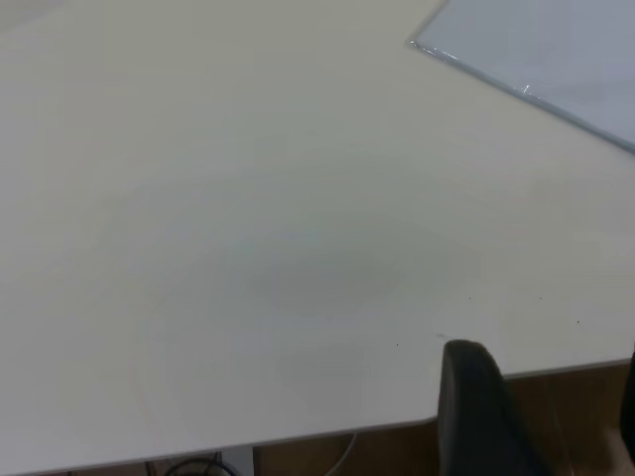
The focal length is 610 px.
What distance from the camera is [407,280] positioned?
497mm

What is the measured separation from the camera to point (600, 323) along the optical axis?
0.472 metres

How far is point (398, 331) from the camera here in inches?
18.87

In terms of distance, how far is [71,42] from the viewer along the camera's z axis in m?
0.629

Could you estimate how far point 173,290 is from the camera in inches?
19.92

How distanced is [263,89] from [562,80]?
27.8cm

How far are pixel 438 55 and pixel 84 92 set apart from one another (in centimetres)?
34.6

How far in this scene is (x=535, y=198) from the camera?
52.1 cm

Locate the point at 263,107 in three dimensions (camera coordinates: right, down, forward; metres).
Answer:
(-0.058, -0.131, 0.579)

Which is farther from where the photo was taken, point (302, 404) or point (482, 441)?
point (302, 404)

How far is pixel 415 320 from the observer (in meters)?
0.482

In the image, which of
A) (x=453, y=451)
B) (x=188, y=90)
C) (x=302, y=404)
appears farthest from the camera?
(x=188, y=90)

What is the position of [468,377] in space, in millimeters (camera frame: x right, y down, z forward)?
(25, 23, 107)

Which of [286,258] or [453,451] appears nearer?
[453,451]

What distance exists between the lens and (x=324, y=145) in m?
0.557

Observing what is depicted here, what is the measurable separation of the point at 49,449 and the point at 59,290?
129mm

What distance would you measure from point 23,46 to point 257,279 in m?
0.366
